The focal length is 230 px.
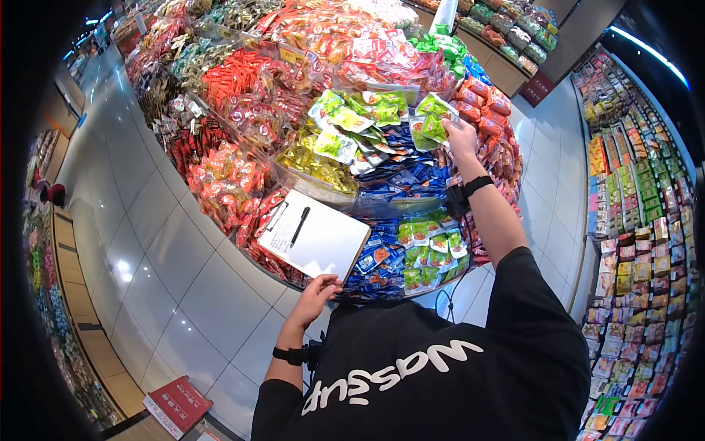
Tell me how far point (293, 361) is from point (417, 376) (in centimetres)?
27.9

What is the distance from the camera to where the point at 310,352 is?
1.347 ft

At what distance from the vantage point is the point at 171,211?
1.313 meters

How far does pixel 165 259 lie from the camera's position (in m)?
1.205

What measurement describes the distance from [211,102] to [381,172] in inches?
27.28

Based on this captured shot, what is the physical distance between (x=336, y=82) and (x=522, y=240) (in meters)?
0.660

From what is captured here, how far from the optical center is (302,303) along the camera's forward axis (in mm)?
427

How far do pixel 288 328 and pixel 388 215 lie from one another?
52.1 centimetres

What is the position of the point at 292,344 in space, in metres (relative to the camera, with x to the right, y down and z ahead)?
(-0.150, 0.250, 0.385)

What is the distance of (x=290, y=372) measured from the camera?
358 mm

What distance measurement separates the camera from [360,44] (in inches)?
20.85

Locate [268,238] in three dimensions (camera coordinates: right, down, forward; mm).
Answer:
(-313, 61, 671)

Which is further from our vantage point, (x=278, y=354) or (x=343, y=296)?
(x=343, y=296)

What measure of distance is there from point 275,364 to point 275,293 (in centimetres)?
116.1

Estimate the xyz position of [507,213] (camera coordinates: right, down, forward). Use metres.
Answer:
(0.260, -0.011, 0.361)

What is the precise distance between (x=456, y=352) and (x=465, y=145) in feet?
1.336

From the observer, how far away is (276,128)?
0.610m

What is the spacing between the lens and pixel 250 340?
128.3 centimetres

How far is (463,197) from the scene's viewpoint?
45.7cm
